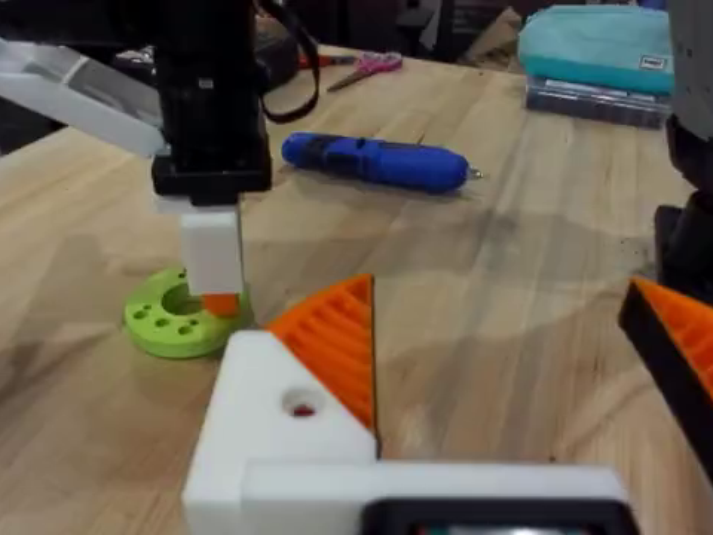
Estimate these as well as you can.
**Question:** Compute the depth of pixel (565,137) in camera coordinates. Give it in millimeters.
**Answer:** ~699 mm

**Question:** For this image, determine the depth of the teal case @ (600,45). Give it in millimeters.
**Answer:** ~727 mm

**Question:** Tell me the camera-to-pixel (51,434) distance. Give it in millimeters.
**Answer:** ~334 mm

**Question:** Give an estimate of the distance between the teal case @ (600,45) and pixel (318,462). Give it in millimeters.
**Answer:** ~783 mm

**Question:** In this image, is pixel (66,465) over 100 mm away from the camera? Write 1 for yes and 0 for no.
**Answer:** 1

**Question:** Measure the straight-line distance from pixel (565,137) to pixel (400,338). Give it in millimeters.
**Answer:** ~442 mm

